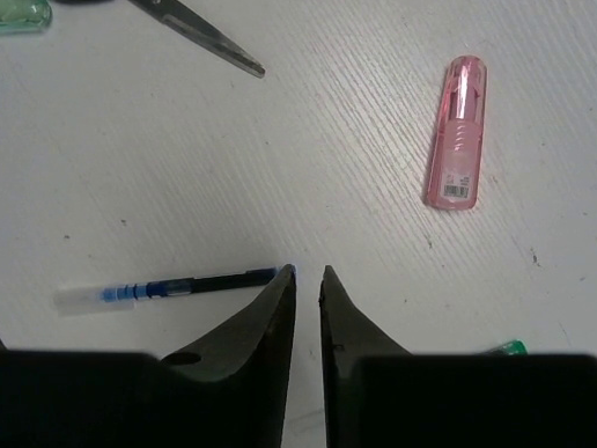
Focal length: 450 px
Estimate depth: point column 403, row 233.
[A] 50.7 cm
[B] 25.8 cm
[B] 25.8 cm
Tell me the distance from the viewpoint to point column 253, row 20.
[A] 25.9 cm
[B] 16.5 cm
[A] 25.9 cm
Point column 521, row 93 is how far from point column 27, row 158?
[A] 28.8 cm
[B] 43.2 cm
[A] 28.8 cm
